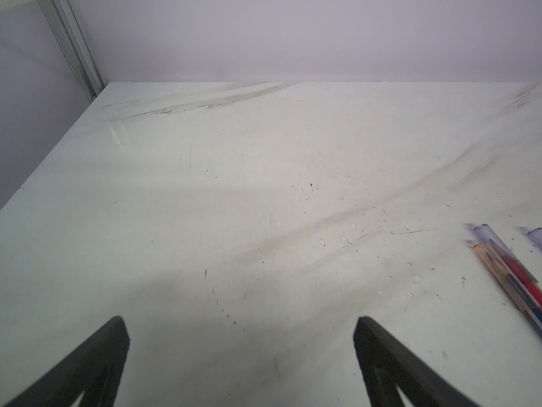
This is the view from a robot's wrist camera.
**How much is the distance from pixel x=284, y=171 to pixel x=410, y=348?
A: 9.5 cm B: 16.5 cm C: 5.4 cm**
B

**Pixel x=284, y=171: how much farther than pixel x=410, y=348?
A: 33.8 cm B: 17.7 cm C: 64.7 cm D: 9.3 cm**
D

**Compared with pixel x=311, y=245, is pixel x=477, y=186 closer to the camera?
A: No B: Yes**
A

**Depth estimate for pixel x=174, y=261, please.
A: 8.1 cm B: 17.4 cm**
B

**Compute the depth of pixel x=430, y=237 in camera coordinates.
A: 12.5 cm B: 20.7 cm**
B

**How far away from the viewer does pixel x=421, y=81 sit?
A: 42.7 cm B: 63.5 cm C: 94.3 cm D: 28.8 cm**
A

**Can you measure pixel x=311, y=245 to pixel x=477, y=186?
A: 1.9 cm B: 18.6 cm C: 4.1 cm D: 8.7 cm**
B

